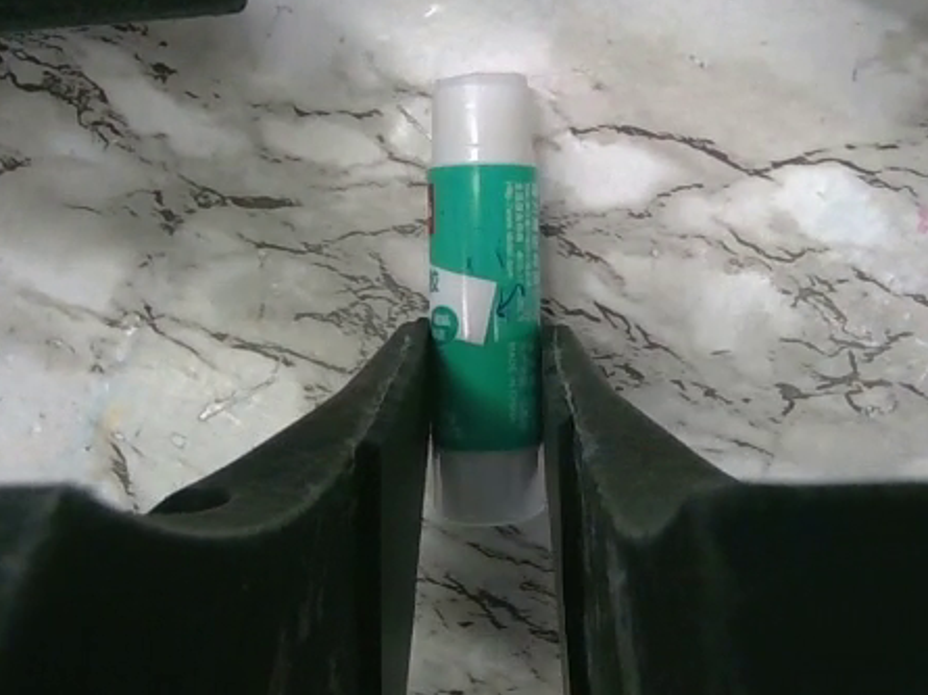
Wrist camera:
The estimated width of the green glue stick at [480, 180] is 2 centimeters.
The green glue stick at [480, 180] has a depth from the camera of 14 centimeters.
